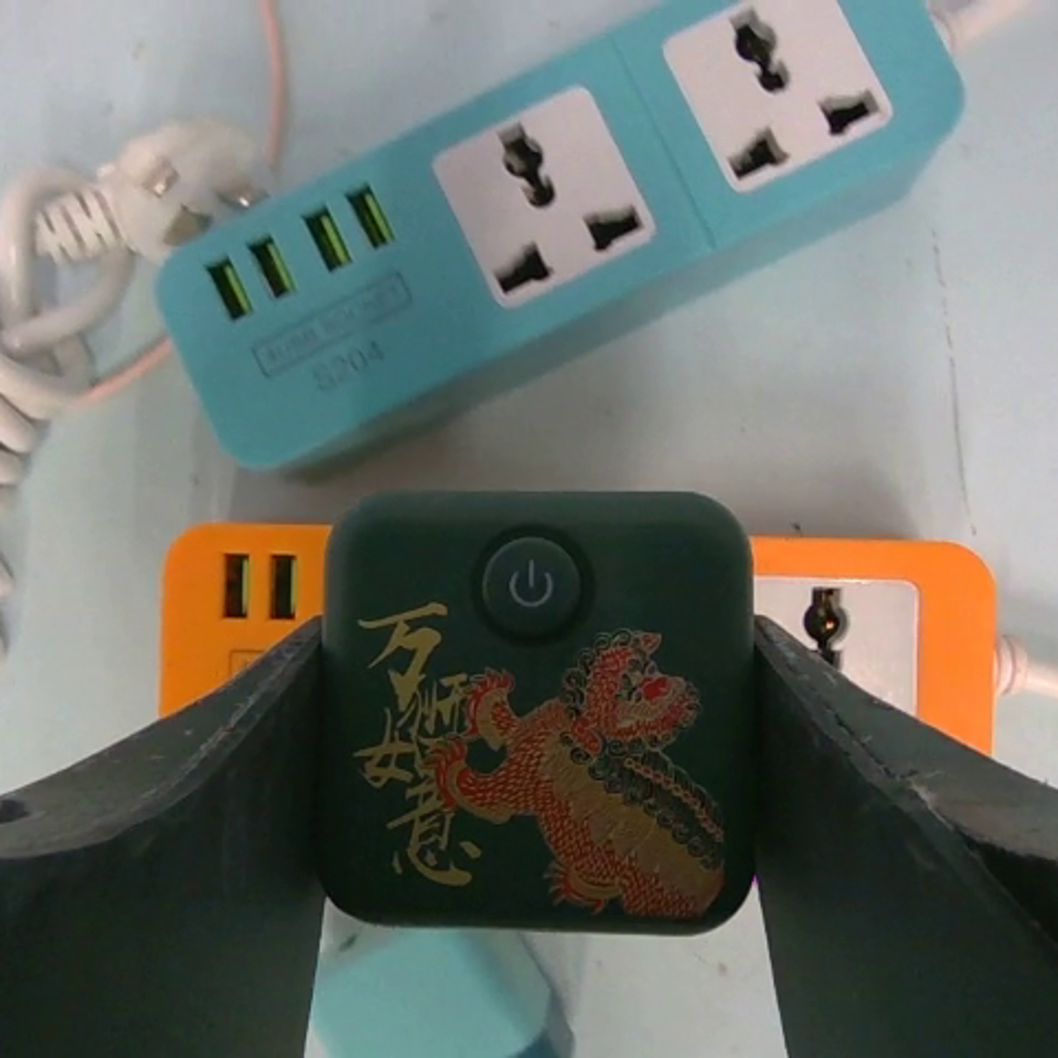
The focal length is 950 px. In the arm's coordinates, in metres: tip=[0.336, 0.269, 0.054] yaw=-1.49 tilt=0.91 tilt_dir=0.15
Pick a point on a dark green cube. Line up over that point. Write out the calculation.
Dark green cube: at (538, 715)
Spot straight below the gripper: (540, 641)
Gap right in the picture: about 0.004 m
Gap up in the picture: about -0.004 m
Picture right, in the arm's axes = (cos(yaw), sin(yaw)) = (cos(-1.49), sin(-1.49)) = (0.081, -0.997)
Picture up, in the arm's axes = (-sin(yaw), cos(yaw)) = (0.997, 0.081)
Move = gap right * picture right + gap up * picture up = 0.004 * (0.081, -0.997) + (-0.004) * (0.997, 0.081) = (-0.004, -0.004) m
Target = tip + move = (0.336, 0.269) + (-0.004, -0.004) = (0.332, 0.265) m
Distance to move = sqrt((-0.004)^2 + (-0.004)^2) = 0.006 m
Lined up before the move (within 0.02 m)? 0.006 < 0.02, so yes
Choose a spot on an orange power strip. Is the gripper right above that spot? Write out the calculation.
Orange power strip: at (245, 567)
Spot straight below the gripper: (540, 641)
Gap right in the picture: about -0.057 m
Gap up in the picture: about 0.012 m
Picture right, in the arm's axes = (cos(yaw), sin(yaw)) = (cos(-1.49), sin(-1.49)) = (0.081, -0.997)
Picture up, in the arm's axes = (-sin(yaw), cos(yaw)) = (0.997, 0.081)
Move = gap right * picture right + gap up * picture up = -0.057 * (0.081, -0.997) + 0.012 * (0.997, 0.081) = (0.007, 0.058) m
Target = tip + move = (0.336, 0.269) + (0.007, 0.058) = (0.343, 0.327) m
Distance to move = sqrt(0.007^2 + 0.058^2) = 0.058 m
Lined up (within 0.02 m)? 0.058 >= 0.02, so no
